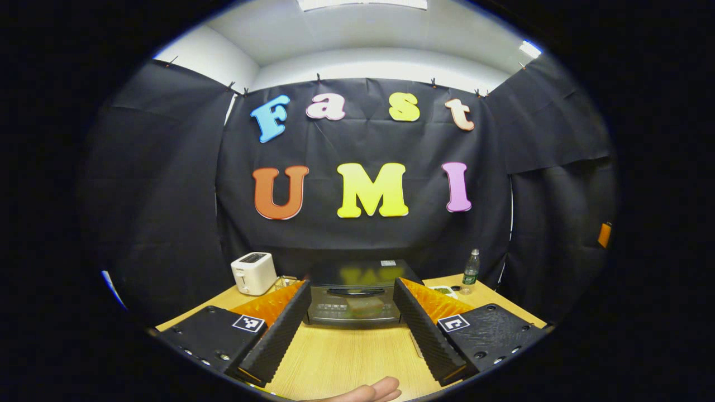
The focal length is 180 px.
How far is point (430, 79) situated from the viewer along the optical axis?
911mm

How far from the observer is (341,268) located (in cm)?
49.1

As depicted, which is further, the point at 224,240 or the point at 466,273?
the point at 224,240

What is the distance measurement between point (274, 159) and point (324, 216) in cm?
40.4

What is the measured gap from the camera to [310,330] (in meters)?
0.36

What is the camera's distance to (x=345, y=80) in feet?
2.76

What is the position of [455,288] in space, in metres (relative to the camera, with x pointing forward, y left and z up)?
(0.538, -0.389, -0.366)

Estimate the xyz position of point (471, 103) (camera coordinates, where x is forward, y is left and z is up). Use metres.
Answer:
(0.806, -0.779, 0.767)

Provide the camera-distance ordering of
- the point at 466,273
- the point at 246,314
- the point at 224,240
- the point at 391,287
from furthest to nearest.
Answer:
the point at 224,240, the point at 466,273, the point at 391,287, the point at 246,314

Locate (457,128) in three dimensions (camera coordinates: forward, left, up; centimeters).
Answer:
(82.9, -60.3, 50.8)

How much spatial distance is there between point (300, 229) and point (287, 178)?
10.74 inches

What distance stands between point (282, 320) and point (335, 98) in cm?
107.1

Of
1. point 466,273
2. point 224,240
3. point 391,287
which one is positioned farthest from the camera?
point 224,240

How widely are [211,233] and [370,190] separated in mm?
834

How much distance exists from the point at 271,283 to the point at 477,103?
1.65 m

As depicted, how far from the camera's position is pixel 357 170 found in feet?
2.64

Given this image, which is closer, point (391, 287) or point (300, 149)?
point (391, 287)

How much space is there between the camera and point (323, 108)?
82.5 centimetres

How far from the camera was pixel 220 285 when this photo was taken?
0.66 meters

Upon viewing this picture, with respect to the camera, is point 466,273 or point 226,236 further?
point 226,236

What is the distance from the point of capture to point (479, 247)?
2.450ft

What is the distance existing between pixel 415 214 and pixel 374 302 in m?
0.51

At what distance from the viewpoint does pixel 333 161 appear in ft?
2.63
